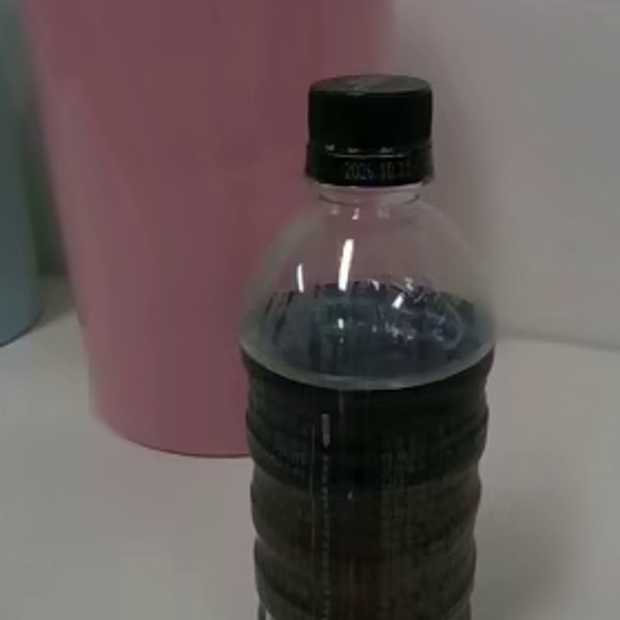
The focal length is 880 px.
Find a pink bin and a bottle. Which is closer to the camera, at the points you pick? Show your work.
Pink bin: pixel (193, 173), depth ≈ 34.0 cm
Bottle: pixel (362, 459), depth ≈ 21.9 cm
Compare the depths: 21.9 < 34.0
Closer: bottle
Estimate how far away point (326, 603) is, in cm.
24.8
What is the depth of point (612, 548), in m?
0.345
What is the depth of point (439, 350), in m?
0.215
